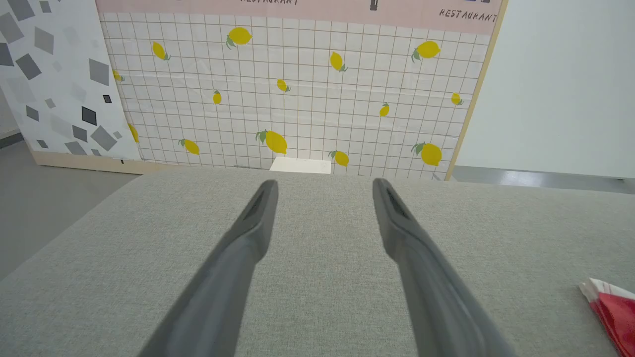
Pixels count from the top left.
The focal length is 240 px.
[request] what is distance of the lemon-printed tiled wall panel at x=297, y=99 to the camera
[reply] Roughly 0.825 m
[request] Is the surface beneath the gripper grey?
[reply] Yes, the surface beneath the gripper is grey.
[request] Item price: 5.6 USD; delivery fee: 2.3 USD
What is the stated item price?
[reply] The stated item price is 5.6 USD.
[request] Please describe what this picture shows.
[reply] The picture shows two gripper fingers over a grey surface, with a decorated panel behind it and a red and white item at the right edge.
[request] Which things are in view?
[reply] Gripper fingers, grey surface, patterned panels, red and white item.
